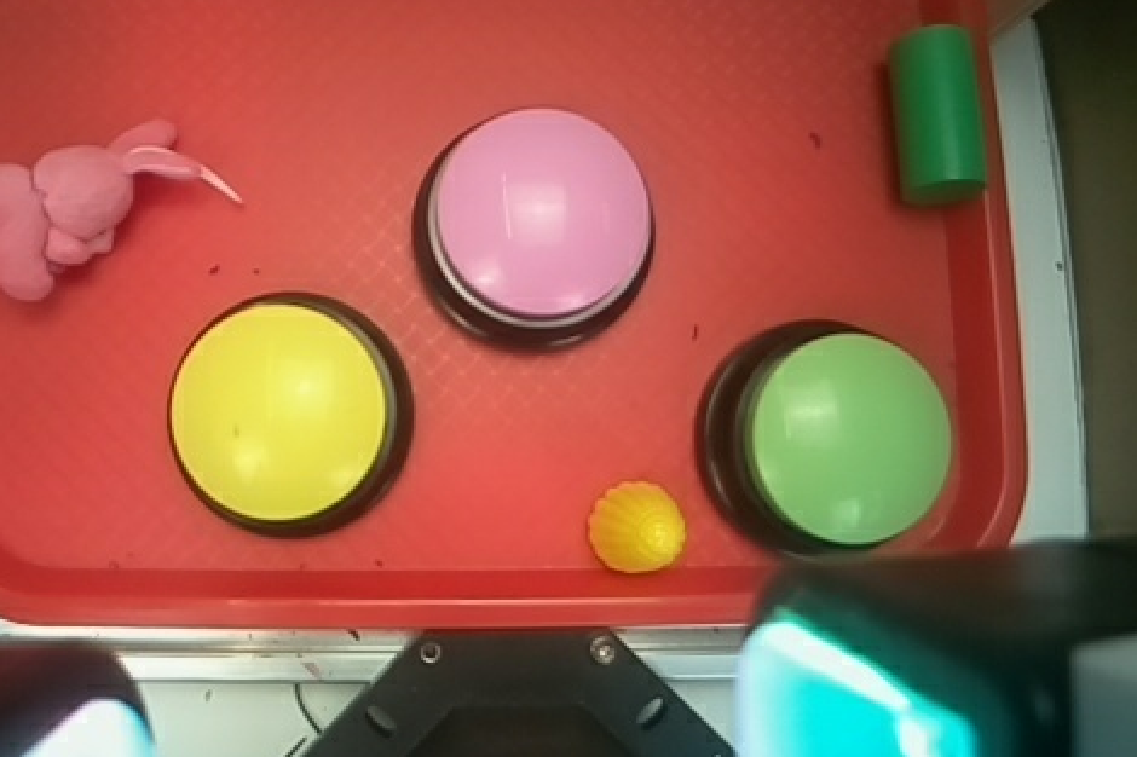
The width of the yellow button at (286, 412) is 0.079 metres.
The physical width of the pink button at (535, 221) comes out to 0.078 metres.
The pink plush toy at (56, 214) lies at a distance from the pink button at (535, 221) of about 0.163 metres.
